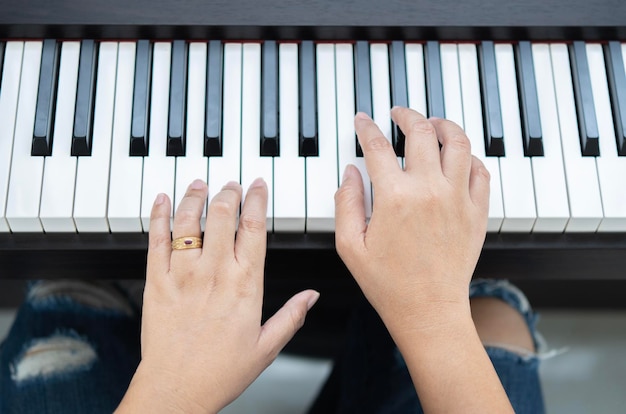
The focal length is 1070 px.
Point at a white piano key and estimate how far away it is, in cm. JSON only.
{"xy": [22, 148], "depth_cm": 81.9}
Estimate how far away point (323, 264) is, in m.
0.84
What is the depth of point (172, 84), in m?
0.83
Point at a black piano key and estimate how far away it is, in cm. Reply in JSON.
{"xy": [85, 99], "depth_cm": 82.9}
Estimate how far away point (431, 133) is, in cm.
78.9
